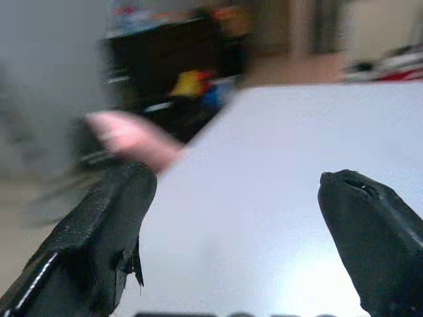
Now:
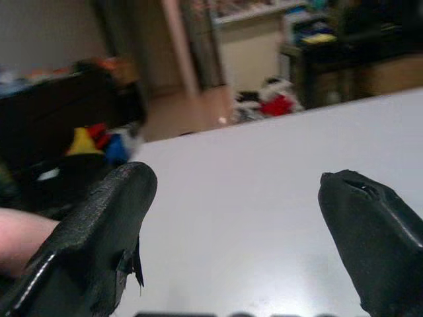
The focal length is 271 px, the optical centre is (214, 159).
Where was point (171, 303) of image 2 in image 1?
[224, 190]
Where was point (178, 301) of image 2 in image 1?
[230, 190]
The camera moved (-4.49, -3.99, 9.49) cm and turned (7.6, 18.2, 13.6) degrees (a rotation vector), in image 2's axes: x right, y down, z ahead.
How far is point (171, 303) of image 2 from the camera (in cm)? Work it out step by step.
In image 1: (224, 190)
Lens distortion: small
With the camera's turn undone = (224, 190) rotated by (-7.6, -18.2, -13.6) degrees = (148, 236)
Shift in y = 236 - 303 = -67 px
Pixels from centre = 236 - 159 = 77 px
Depth = (focal length · move down - pixels from centre · move ahead) / shift = (271 · (-3.99) - 77 · 9.49) / (-67) = (-1081.29 - 730.73) / (-67) = -1812.02 / (-67) = 27.0 cm
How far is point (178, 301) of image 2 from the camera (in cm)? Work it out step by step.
In image 1: (230, 190)
Lens distortion: small
With the camera's turn undone = (230, 190) rotated by (-7.6, -18.2, -13.6) degrees = (154, 234)
Shift in y = 234 - 301 = -67 px
Pixels from centre = 234 - 159 = 75 px
Depth = (focal length · move down - pixels from centre · move ahead) / shift = (271 · (-3.99) - 75 · 9.49) / (-67) = (-1081.29 - 711.75) / (-67) = -1793.04 / (-67) = 26.8 cm
